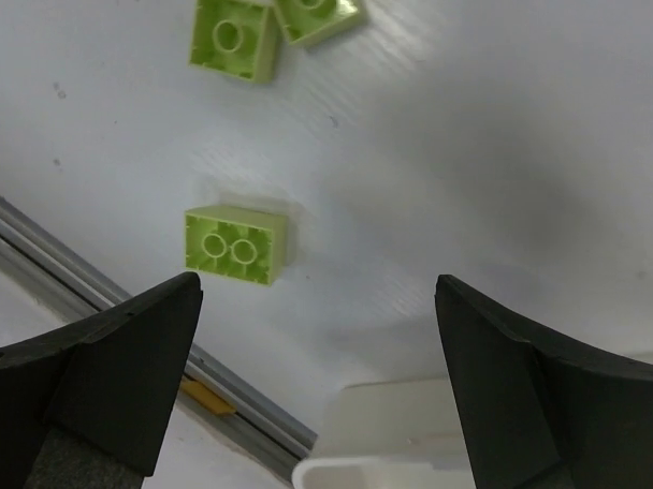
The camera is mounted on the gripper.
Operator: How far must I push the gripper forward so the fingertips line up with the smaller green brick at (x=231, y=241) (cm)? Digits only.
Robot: 4.8
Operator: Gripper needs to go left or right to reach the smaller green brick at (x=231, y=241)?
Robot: left
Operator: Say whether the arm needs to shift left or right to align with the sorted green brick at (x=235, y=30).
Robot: left
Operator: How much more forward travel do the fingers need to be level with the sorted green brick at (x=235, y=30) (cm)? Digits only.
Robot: 9.6
